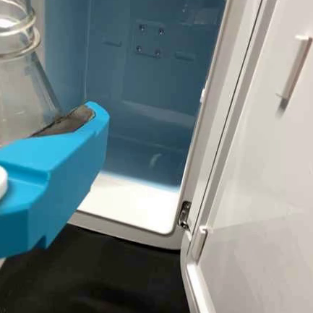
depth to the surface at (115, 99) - 52 cm
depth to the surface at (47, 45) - 38 cm
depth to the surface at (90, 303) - 30 cm
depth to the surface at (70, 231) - 38 cm
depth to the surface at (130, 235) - 37 cm
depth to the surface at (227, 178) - 26 cm
